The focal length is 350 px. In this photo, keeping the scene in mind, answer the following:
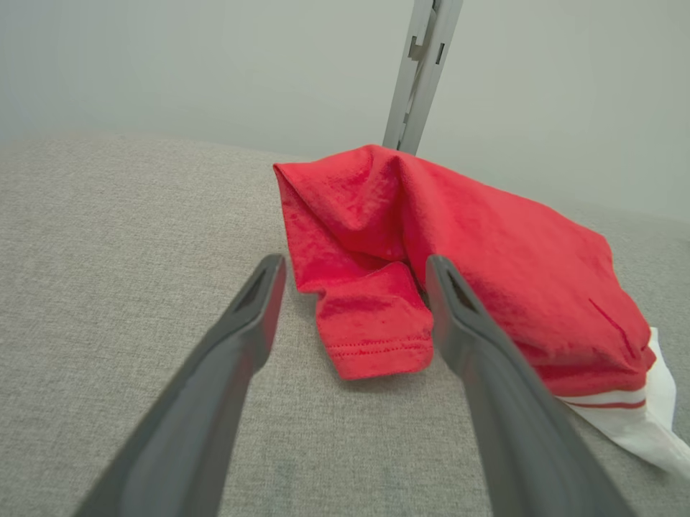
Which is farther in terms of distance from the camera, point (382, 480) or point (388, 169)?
point (388, 169)

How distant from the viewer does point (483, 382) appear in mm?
68

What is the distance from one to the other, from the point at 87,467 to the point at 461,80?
739 millimetres

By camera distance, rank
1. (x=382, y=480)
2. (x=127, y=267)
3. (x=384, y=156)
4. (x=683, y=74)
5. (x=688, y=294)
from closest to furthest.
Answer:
(x=382, y=480) < (x=384, y=156) < (x=127, y=267) < (x=688, y=294) < (x=683, y=74)

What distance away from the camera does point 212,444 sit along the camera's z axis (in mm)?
62

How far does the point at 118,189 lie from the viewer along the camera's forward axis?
296 millimetres

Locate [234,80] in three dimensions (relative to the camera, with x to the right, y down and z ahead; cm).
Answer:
(-20.4, -33.0, 63.1)

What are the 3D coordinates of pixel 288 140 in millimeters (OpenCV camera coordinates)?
(-114, -241, 702)

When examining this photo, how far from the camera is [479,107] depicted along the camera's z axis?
0.679 metres

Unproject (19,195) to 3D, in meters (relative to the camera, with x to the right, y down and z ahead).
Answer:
(-0.265, -0.051, 0.272)

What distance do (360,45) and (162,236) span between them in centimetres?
52.9

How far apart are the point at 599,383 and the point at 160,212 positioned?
12.37 inches

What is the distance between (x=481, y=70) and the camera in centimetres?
63.8

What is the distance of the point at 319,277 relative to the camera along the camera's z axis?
211mm

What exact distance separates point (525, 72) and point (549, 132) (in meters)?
0.144

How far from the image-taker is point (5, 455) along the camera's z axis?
0.143 m

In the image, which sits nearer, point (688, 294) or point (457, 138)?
point (688, 294)

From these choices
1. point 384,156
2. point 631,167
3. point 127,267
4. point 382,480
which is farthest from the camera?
point 631,167

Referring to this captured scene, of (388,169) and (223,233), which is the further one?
(223,233)

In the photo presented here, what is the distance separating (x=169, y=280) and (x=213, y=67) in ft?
1.796

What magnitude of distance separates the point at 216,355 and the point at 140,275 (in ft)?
0.613

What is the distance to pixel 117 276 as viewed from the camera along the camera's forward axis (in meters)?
0.221

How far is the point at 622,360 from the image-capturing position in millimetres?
170
